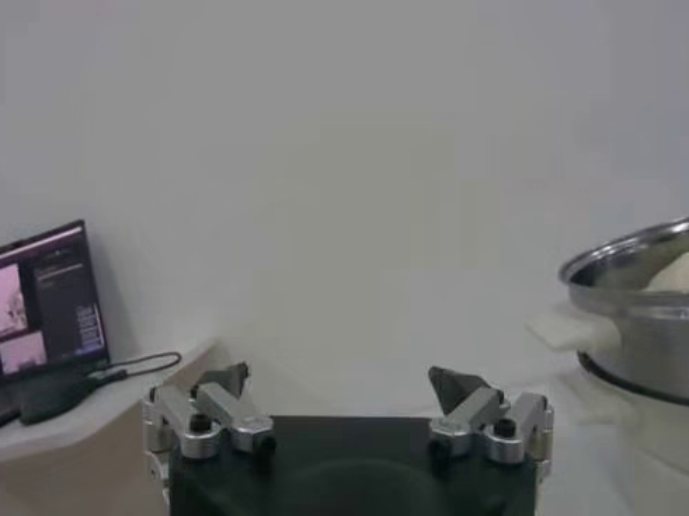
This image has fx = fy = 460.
The surface at (612,135) is less than 1000 millimeters from camera, true? Write 1 for yes and 0 for no.
1
Along the viewing direction, how far away is the surface at (538,192) in mm?
702 millimeters
Length of the straight line joining the surface at (538,192) and the surface at (634,119) in mm?
162 millimeters
From the camera, how far is the surface at (371,68) in mm?
731 millimeters
how far the surface at (150,150) from the surface at (16,497)
Answer in mm.
708 millimeters
What's the spatial distance between the surface at (96,198) and the surface at (371,68) in mm?
530 millimeters
